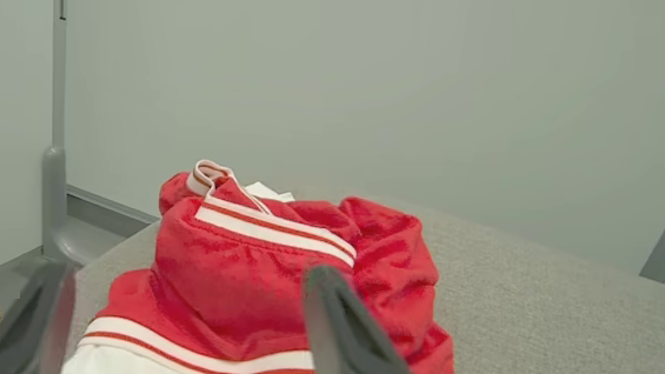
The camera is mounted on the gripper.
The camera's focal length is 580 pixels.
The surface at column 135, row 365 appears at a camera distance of 270 mm.
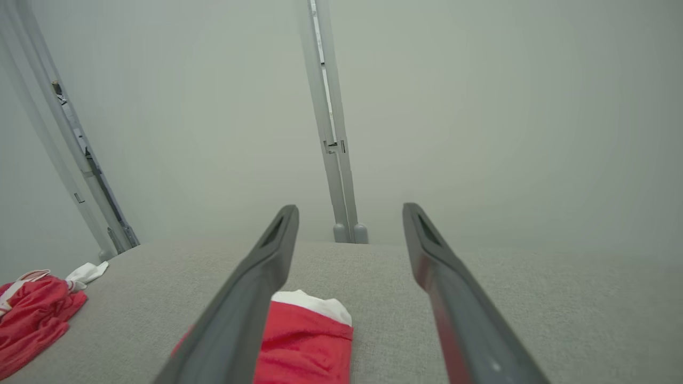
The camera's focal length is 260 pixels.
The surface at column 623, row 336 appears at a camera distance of 251 mm.
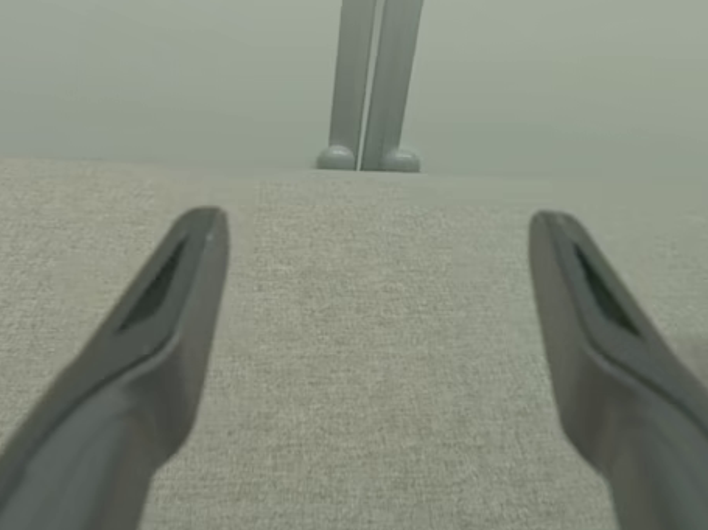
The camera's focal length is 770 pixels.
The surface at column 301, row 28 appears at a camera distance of 706 mm.
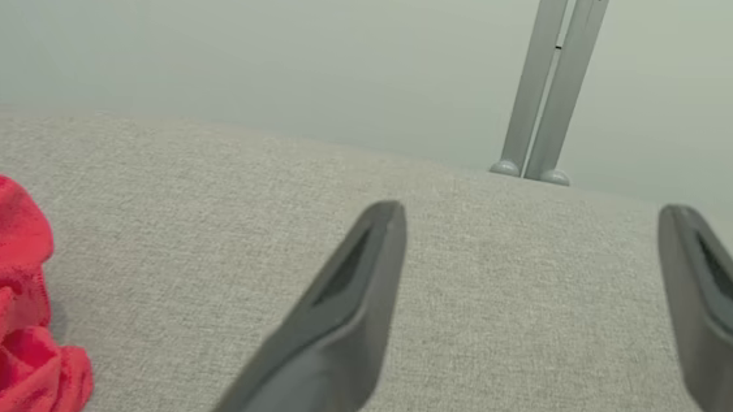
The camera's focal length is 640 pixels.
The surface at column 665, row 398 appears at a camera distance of 283 mm.
